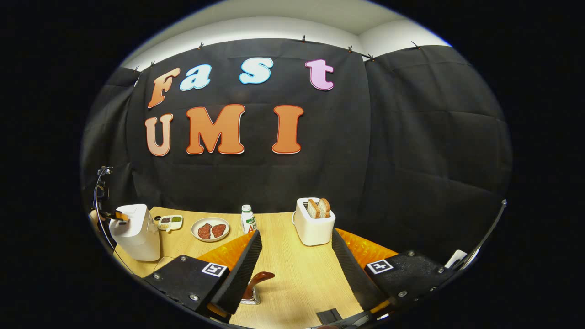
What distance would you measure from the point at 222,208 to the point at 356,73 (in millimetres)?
1409

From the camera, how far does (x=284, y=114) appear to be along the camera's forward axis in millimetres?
766

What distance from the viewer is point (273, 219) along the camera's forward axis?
742mm

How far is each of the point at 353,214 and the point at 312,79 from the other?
1.13 metres

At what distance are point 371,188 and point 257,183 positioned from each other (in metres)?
0.73

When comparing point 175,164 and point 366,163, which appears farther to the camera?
point 366,163

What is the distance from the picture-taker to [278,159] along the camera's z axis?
830 mm

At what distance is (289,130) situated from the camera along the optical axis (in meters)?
0.80

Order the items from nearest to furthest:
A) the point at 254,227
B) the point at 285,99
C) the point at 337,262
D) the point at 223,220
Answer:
the point at 337,262
the point at 254,227
the point at 223,220
the point at 285,99

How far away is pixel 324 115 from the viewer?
81.0cm

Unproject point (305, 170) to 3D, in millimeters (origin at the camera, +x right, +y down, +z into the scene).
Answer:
(76, 21, 878)

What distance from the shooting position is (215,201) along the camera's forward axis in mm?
820

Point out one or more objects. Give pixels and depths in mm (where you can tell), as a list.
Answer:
- cooker (136,236)
- small bottle (248,219): 520 mm
- brown wooden spoon handle (259,278)
- little condiment tray (170,221)
- small holder (251,301)
- wooden table (297,269): 392 mm

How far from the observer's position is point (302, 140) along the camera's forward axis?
825 mm

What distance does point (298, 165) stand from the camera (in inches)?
33.93

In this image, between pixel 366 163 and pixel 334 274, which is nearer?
pixel 334 274

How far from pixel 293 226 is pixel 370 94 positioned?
1084mm

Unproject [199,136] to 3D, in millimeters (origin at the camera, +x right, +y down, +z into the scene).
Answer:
(-546, -199, 699)
